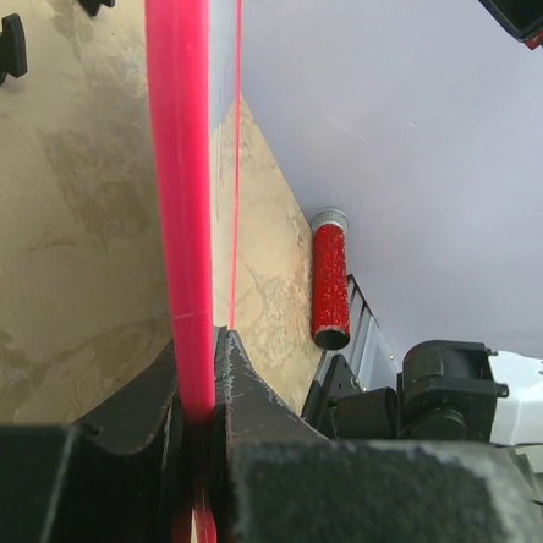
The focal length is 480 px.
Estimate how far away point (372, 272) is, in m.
0.696
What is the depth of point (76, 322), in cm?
25.8
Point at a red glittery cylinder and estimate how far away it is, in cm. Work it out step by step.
Position in the image: (330, 279)
Endpoints: (312, 280), (346, 280)
Size in pixels = 346 − 312 = 34 px
Actual size ≈ 4.1 cm
Depth = focal length × actual size / size in pixels = 480 × 4.1 / 34 = 57.9 cm
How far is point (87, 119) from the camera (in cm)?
33.0
